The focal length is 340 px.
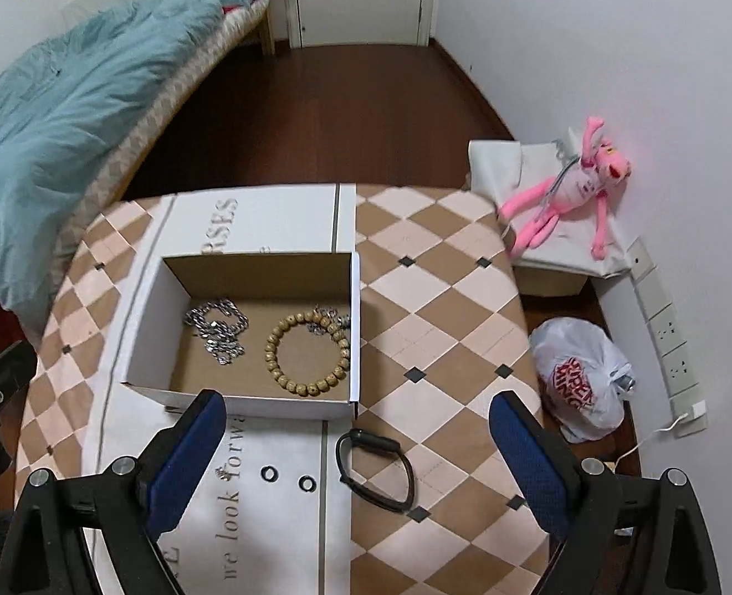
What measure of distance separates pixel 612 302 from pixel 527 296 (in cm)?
23.6

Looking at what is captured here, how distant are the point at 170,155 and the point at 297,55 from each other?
3.879ft

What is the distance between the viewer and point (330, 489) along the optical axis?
0.789ft

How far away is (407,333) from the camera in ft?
1.026

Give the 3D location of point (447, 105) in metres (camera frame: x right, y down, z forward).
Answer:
(0.391, -0.909, 1.408)

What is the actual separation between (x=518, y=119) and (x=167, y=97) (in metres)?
1.161

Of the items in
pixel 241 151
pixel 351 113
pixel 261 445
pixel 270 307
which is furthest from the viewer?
pixel 351 113

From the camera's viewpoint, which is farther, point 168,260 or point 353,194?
point 353,194

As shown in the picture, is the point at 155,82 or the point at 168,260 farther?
the point at 155,82

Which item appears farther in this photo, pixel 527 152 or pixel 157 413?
pixel 527 152

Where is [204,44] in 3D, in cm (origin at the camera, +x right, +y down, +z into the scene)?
(-53.1, -84.6, 81.0)

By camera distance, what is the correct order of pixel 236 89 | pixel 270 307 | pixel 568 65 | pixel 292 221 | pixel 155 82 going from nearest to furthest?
pixel 270 307
pixel 292 221
pixel 155 82
pixel 568 65
pixel 236 89

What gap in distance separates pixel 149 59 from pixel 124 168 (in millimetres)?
308

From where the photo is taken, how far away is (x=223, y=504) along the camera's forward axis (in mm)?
227

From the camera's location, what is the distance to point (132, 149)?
0.535 metres

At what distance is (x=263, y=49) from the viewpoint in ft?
5.688

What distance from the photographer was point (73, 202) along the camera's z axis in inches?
15.15

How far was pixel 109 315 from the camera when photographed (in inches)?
12.24

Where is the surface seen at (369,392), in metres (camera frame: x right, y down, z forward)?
(0.004, 0.081, 0.284)

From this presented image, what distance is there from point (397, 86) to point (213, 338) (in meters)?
1.667

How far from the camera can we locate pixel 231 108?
1383 millimetres

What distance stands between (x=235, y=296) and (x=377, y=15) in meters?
2.284

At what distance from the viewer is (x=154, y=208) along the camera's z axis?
39.6 centimetres
